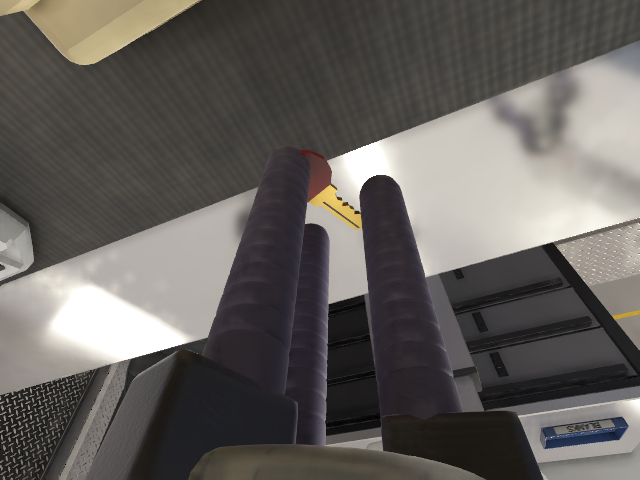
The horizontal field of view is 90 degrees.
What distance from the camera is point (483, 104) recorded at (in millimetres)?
170

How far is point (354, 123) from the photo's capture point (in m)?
0.172

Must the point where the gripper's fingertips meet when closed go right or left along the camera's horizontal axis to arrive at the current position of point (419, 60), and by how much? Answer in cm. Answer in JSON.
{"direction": "right", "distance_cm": 4.4}

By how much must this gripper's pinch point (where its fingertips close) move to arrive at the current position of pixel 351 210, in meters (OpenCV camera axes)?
(0.011, 0.007, 0.003)

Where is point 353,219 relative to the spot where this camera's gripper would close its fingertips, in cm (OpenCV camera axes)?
(1.2, 1.1, 0.8)

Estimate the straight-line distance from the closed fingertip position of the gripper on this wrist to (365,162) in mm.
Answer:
63

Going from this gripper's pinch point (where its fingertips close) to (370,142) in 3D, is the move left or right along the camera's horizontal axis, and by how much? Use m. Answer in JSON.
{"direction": "right", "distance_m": 0.025}

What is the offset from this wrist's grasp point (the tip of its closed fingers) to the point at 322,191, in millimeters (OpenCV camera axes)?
(-2, 1, -8)

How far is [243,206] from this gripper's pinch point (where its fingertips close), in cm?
9.1

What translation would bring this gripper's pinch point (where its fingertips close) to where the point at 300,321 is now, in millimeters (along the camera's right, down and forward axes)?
(-9, 47, -35)

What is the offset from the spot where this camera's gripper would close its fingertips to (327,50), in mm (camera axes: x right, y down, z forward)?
(0, -67, 9)

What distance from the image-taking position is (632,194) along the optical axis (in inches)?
8.33

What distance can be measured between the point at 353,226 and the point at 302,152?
0.048 metres

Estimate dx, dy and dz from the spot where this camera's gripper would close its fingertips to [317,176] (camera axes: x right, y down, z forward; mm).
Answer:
(-4, -4, -14)

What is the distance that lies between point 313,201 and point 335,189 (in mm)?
11

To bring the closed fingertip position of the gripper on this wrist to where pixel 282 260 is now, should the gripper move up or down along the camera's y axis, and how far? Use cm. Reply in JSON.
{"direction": "down", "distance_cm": 2.5}

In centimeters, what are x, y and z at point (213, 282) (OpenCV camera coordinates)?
(-8.8, 3.5, 26.5)

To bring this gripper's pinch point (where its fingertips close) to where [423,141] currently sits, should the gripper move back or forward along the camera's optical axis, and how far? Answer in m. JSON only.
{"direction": "forward", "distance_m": 0.044}

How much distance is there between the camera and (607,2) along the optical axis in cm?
13.8
